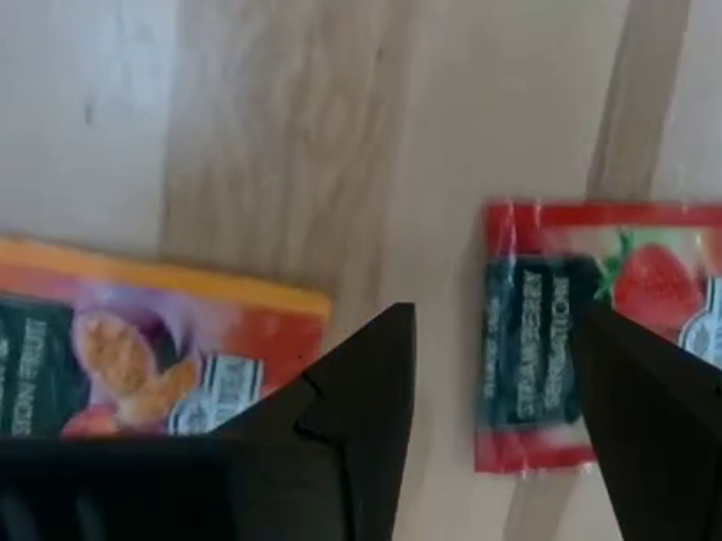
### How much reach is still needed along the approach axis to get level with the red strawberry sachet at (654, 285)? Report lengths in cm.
3.0 cm.

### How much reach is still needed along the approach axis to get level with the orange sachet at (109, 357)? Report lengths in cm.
0.7 cm.

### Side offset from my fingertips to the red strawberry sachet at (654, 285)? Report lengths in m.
Right: 0.041 m.

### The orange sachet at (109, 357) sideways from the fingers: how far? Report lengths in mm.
Left: 82 mm.

